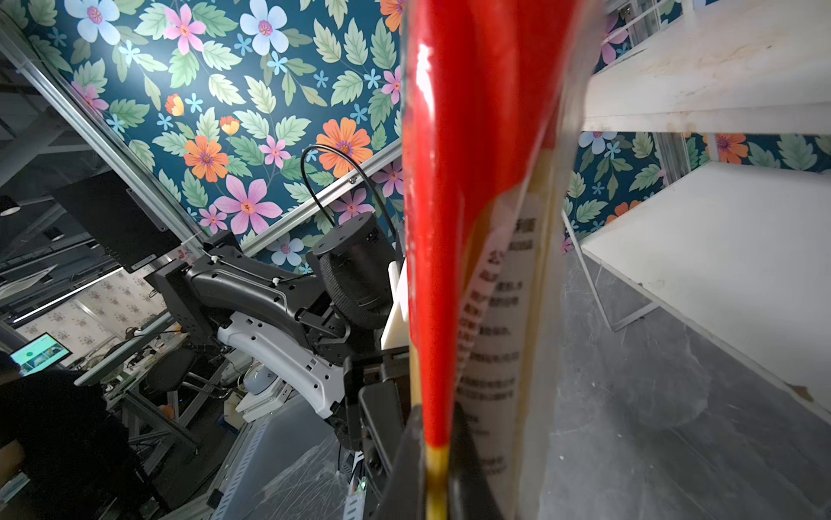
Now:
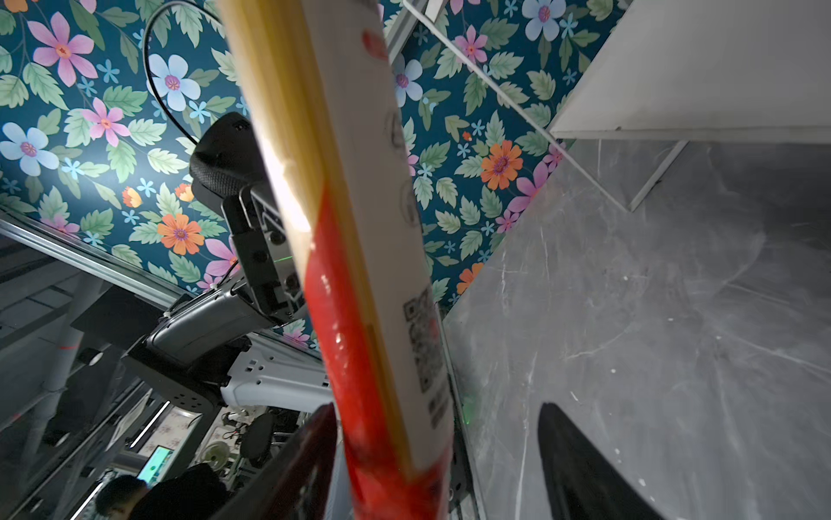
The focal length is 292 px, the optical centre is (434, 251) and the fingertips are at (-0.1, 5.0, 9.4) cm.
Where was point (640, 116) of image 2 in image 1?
[659, 285]
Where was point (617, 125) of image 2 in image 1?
[640, 281]
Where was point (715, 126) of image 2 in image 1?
[706, 327]
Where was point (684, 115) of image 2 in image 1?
[689, 305]
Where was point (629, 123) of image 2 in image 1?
[650, 285]
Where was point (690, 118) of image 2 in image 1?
[693, 310]
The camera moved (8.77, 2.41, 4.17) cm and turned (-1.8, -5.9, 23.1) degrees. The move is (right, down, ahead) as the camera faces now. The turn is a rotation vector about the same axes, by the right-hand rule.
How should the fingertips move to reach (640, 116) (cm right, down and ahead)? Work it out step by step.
Same point in image 1: (659, 285)
Lens distortion: small
Corrected for the turn = (659, 285) rotated by (1.8, 5.9, -23.1) degrees = (704, 173)
Disparity in x = 704 − 640 = 64 px
Pixels from centre = 704 − 434 = 270 px
Depth = (focal length × move right − pixels from centre × move ahead) / disparity = (292 × 8.77 − 270 × 4.17) / 64 = (2560.84 − 1125.9) / 64 = 1434.94 / 64 = 22.4 cm
Right of the camera ≈ 15.8 cm
Down from the camera ≈ -9.6 cm
Offset = (right, down, depth) − fingertips = (15.8, -9.6, 22.4) − (-0.1, 5.0, 9.4) = (15.9, -14.6, 13.0) cm
Would the fingertips close on that exact spot? no
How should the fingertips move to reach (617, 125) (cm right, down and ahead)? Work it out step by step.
Same point in image 1: (640, 281)
Lens distortion: small
Corrected for the turn = (640, 281) rotated by (1.8, 5.9, -23.1) degrees = (681, 178)
Disparity in x = 681 − 617 = 64 px
Pixels from centre = 681 − 434 = 247 px
Depth = (focal length × move right − pixels from centre × move ahead) / disparity = (292 × 8.77 − 247 × 4.17) / 64 = (2560.84 − 1029.99) / 64 = 1530.85 / 64 = 23.9 cm
Right of the camera ≈ 14.9 cm
Down from the camera ≈ -9.6 cm
Offset = (right, down, depth) − fingertips = (14.9, -9.6, 23.9) − (-0.1, 5.0, 9.4) = (15.0, -14.6, 14.5) cm
Would the fingertips close on that exact spot? no
